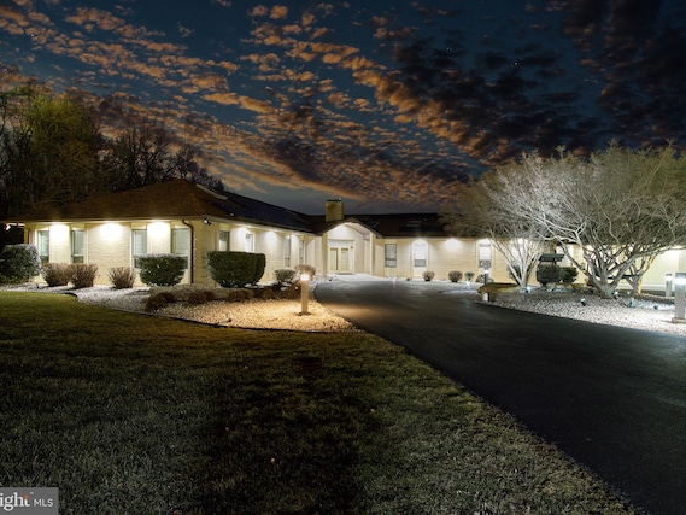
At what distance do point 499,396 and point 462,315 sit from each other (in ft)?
24.2

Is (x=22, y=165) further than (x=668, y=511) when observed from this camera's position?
Yes

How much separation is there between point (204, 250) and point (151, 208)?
12.1 ft

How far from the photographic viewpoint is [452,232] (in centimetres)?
3087

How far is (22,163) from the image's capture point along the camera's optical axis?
99.0 ft

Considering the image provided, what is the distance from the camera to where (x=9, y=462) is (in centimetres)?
334

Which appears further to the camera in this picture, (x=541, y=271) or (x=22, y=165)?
(x=22, y=165)

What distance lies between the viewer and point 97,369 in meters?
5.90

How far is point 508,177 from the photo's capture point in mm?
18975

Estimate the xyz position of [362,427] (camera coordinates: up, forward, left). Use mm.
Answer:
(-1483, 3943, -170)

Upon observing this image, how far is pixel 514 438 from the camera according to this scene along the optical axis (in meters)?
3.79

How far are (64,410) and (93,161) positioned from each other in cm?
3335

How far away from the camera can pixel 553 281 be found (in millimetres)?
24332

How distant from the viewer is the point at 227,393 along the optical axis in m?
4.90

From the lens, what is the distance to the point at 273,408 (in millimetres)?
4452

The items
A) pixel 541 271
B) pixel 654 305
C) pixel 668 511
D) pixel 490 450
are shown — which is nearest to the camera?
pixel 668 511

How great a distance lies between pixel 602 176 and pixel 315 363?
12.7 metres

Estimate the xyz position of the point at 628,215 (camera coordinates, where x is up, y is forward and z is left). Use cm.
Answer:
(143, 1496, -968)

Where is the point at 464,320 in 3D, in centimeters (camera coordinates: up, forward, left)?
(-158, 1127, -307)

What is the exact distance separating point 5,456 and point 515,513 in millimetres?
3602

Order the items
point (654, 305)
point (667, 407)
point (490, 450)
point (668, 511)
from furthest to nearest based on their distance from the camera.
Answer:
point (654, 305), point (667, 407), point (490, 450), point (668, 511)

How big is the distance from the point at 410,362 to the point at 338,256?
2840 cm

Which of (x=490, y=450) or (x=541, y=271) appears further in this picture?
(x=541, y=271)
